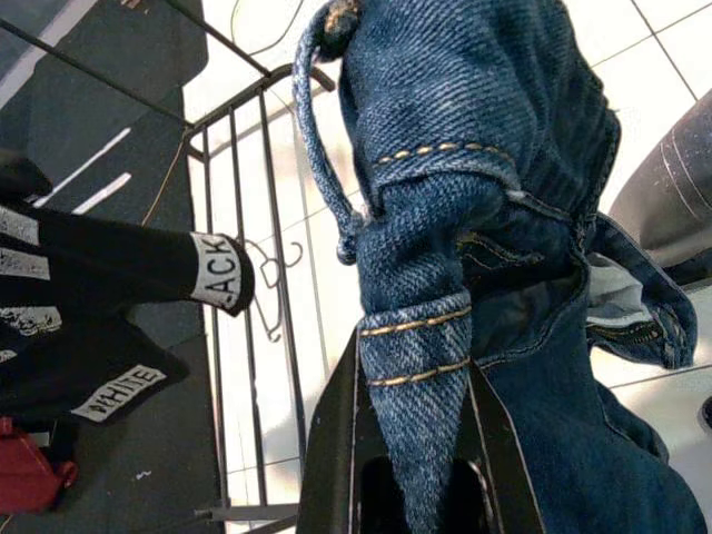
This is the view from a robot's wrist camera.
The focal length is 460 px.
Q1. I want to know how far the spot at (675, 73) is from the spot at (411, 32). Measure in centimeters. Format: JSON
A1. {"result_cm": 89.7}

Q2. If you stretched a string from the spot at (333, 21) straight to the spot at (662, 229), how long would it be (centimeters)? Format: JSON
A2. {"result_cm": 32.4}

Q3. For the spot at (662, 229) and the spot at (514, 245), how much farther from the camera is the first (centimeters)? Format: JSON
A3. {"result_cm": 19.9}

Q4. Is the spot at (675, 73) or is the spot at (411, 32) the farther one from the camera? Format: JSON
A4. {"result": "spot at (675, 73)"}

Q5. The spot at (628, 17) further away than the spot at (333, 21)? Format: JSON
A5. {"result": true}

Q6. Give the depth of the spot at (358, 76) relative to the camera. Measure in centimeters. Format: JSON
A6. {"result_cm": 8.0}

Q7. Based on this photo, what's the distance between the spot at (358, 76) and the spot at (514, 245) (centimeters)? Format: JSON
A7. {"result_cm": 6.4}

